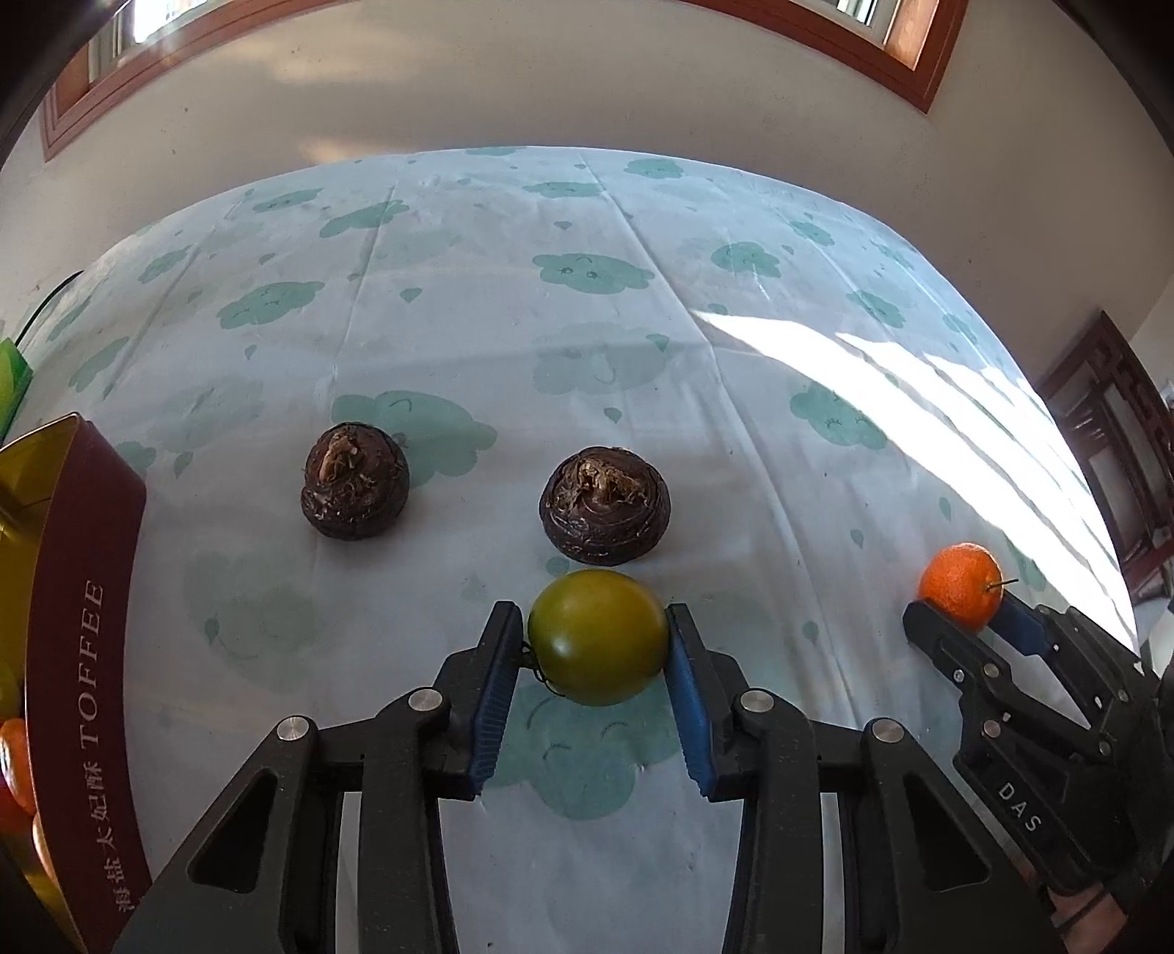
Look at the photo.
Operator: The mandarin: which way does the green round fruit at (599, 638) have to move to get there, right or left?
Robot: right
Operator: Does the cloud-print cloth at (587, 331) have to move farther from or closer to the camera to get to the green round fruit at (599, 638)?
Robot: closer
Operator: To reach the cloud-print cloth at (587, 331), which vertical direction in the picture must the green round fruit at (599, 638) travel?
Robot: up
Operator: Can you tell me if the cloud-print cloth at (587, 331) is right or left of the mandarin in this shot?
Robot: left
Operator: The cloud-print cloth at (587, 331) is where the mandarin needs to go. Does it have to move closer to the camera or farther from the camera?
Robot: farther
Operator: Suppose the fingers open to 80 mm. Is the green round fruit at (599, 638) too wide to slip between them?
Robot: no
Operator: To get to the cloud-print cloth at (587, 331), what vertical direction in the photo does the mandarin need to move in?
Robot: up
